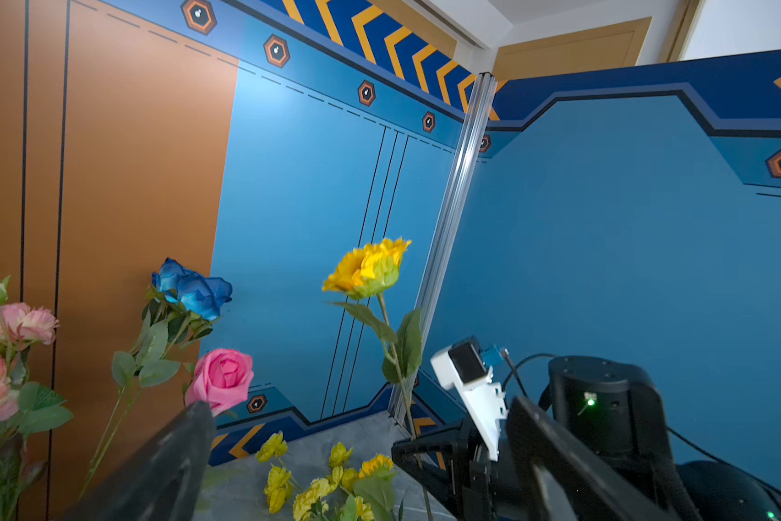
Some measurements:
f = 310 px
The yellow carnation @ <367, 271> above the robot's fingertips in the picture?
yes

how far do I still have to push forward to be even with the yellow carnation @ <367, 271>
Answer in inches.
7.3 inches

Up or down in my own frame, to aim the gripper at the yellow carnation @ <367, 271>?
down

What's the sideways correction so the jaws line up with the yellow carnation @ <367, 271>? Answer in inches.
right: 0.2 inches

